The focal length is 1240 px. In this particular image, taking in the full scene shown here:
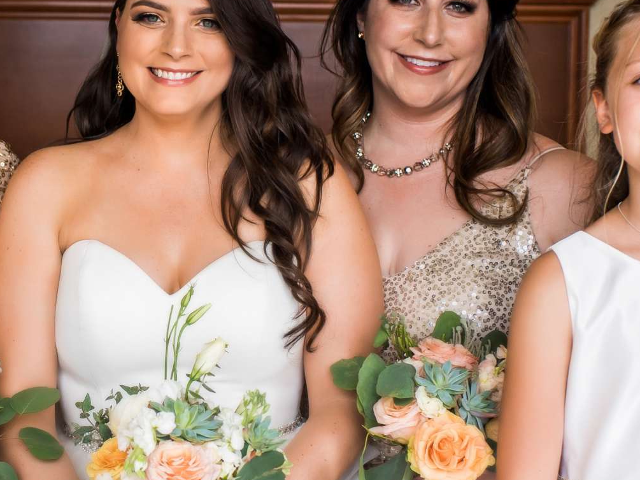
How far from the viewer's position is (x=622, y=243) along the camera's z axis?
2.39 metres

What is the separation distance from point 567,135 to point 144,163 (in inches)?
89.7

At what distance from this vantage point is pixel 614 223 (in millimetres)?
2446

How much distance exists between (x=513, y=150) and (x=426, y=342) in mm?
755

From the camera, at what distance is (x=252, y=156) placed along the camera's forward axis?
111 inches

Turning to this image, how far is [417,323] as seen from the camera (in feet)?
9.45

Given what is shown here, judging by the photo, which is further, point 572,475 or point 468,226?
point 468,226

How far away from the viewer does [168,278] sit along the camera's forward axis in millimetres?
2707

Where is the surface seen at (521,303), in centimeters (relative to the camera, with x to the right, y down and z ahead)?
(37, 12, 234)

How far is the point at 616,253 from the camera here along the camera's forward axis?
2333 millimetres

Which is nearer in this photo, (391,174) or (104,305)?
(104,305)

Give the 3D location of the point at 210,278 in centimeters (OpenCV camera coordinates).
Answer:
(-24, 8, 266)

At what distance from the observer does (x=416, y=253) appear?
117 inches

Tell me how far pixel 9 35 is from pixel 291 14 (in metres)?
1.06

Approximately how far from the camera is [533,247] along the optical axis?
2945mm

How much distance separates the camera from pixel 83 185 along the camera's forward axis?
278 cm

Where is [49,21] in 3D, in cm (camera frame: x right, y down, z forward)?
(-101, -81, 462)

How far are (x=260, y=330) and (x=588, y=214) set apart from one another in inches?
32.4

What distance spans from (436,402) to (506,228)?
2.28ft

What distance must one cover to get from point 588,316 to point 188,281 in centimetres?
88

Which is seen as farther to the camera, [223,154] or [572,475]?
[223,154]
